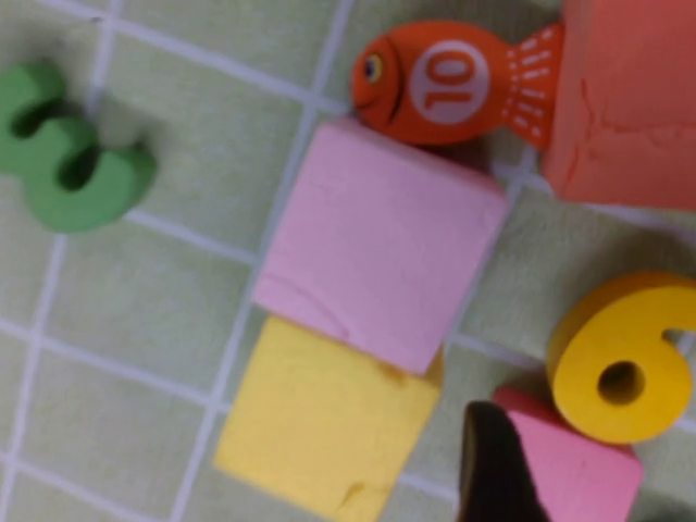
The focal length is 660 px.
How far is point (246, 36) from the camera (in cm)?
15.1
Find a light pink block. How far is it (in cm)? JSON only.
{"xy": [381, 245], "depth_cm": 12.0}
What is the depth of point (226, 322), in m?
0.17
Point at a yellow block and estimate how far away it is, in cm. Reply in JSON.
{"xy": [321, 418], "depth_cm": 13.1}
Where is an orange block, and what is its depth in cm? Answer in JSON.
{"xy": [631, 98], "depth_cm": 10.8}
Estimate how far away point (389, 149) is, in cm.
11.7
